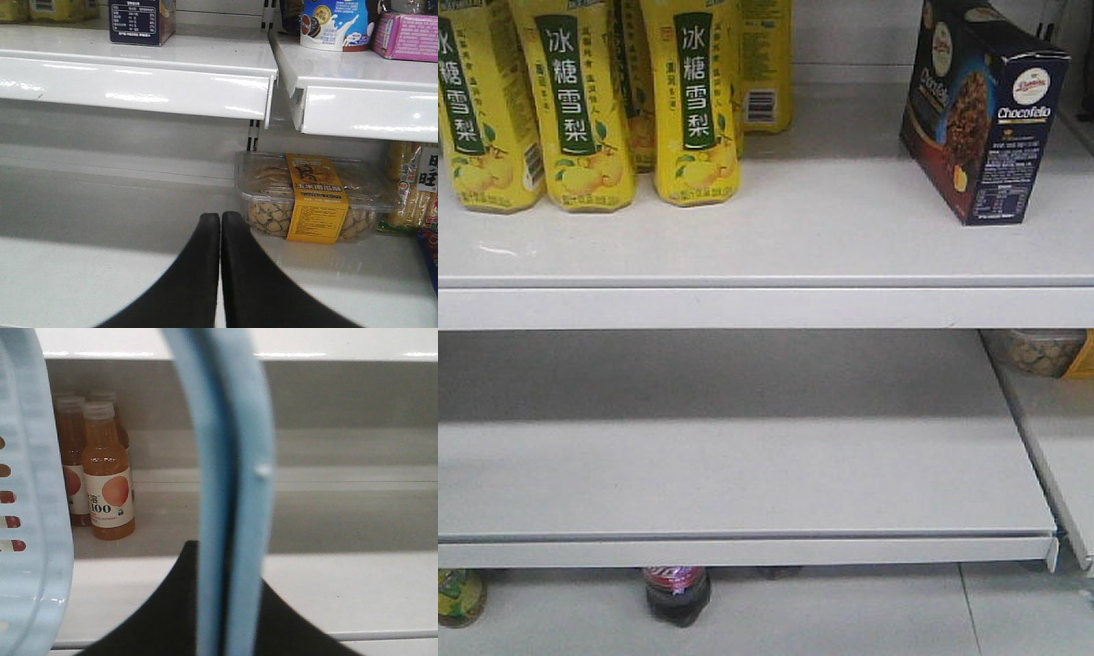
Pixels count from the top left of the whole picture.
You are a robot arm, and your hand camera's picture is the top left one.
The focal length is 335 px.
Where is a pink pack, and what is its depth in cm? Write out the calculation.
Pixel: (406, 33)
Edge pixels: (404, 59), (408, 14)
Span in pixels = sqrt((408 - 404)**2 + (59 - 14)**2) = 45 px
Actual span ~ 3.5 cm
Distance from the camera = focal length * actual span / span in pixels = 335 * 3.5 / 45 = 26.1 cm
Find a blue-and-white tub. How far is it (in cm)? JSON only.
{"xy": [331, 23], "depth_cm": 30.8}
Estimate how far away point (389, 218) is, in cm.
53.5
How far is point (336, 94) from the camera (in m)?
0.197
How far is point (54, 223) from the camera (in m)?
0.536
